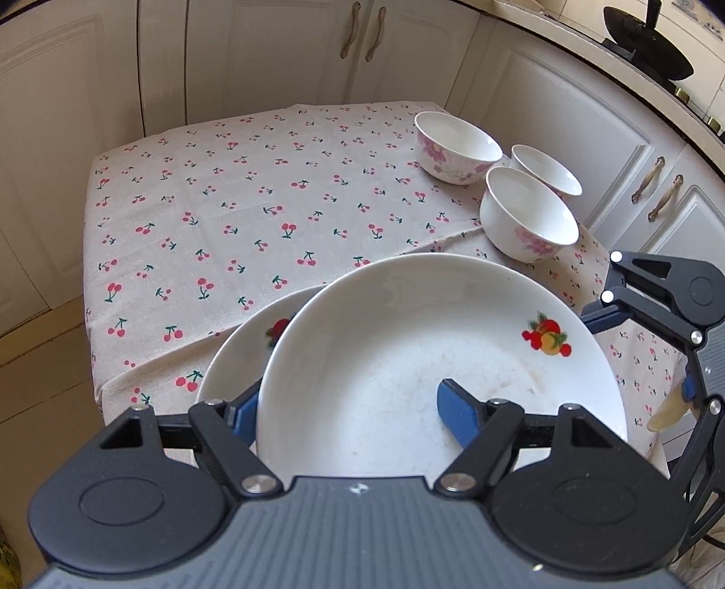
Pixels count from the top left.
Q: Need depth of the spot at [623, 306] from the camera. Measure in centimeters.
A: ~15 cm.
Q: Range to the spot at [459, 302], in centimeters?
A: ~18 cm.
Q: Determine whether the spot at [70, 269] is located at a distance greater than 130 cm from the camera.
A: Nope.
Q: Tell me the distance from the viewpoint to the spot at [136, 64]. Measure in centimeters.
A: ~37 cm.
